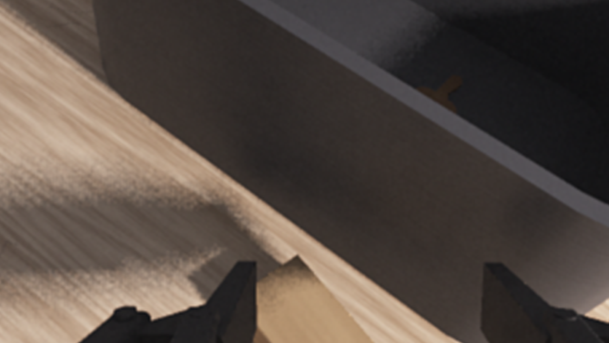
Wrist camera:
<question>How far do the arm's fingertips sit from the bin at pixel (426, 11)? (Unit: mm) Leave out the unit.</question>
<answer>239</answer>
<question>Could you estimate how far the spot at pixel (126, 182) is from the fingertips of the gripper? (Unit: mm) Leave out the unit.</question>
<answer>114</answer>
<question>The gripper should point straight at the spot at pixel (284, 187). How far must it move in each in-plane direction? (Unit: mm) Leave out the unit. Count left and down as positive.</question>
<answer>(29, -19)</answer>
<question>Along the hand's own axes, what displacement gets it to the spot at pixel (166, 147)? (Unit: mm) Leave out the unit. Count left and down and forward as positive.</question>
<answer>(82, -32, 80)</answer>
<question>Forward distance along the gripper's pointing direction, fingertips to the spot at pixel (284, 187)? (Unit: mm) Leave out the unit.</question>
<answer>56</answer>
